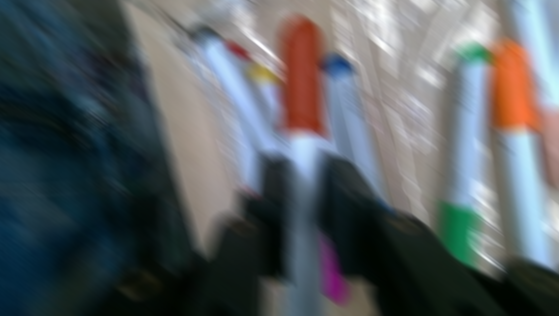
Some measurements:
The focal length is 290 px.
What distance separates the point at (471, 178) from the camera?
approximately 0.157m

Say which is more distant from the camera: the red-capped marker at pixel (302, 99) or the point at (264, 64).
the point at (264, 64)

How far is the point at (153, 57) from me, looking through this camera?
approximately 0.194m

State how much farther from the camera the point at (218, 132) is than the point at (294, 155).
approximately 0.087m

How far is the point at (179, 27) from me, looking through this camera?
approximately 0.189m

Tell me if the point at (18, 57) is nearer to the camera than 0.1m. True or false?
false

